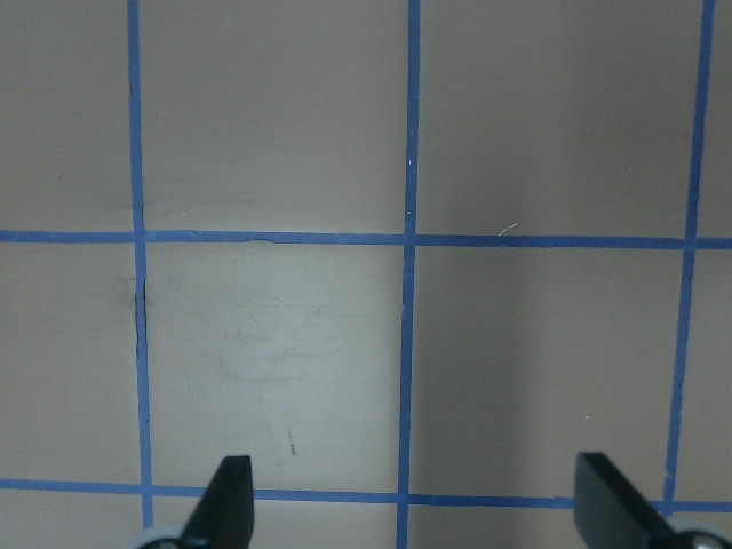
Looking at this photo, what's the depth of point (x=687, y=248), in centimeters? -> 45.6
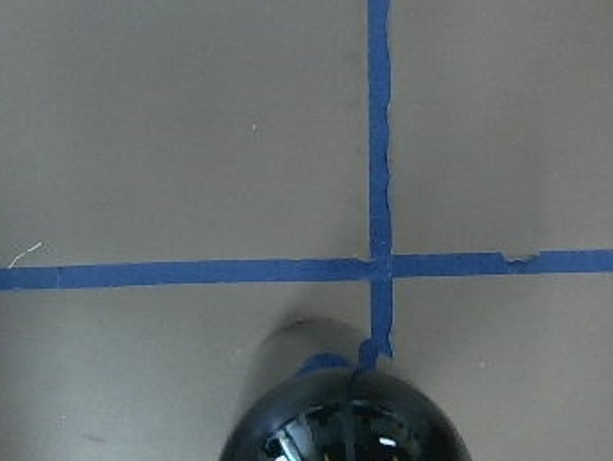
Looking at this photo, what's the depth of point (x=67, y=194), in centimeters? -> 36.7
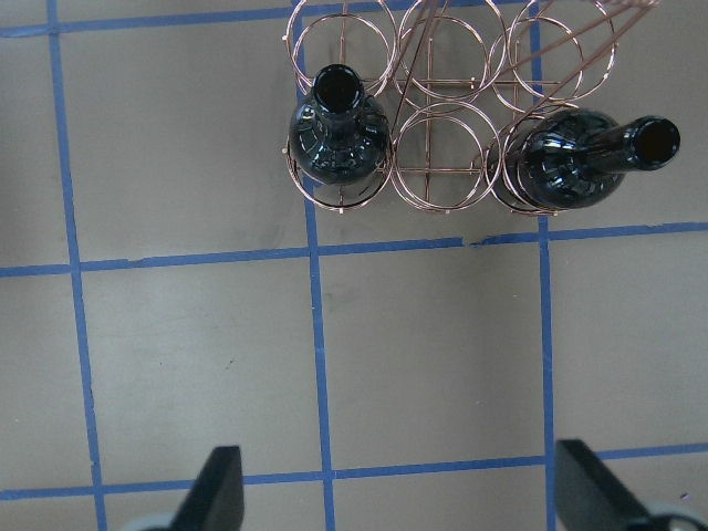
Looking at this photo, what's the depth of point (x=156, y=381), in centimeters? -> 53.6
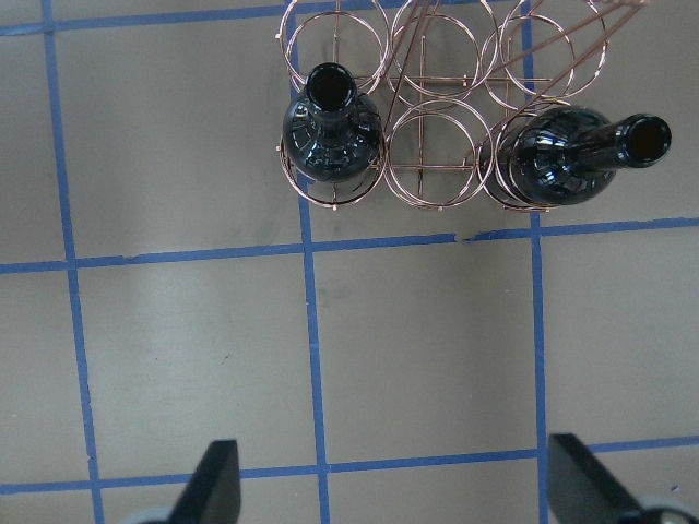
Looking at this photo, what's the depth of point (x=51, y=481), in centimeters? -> 54.1
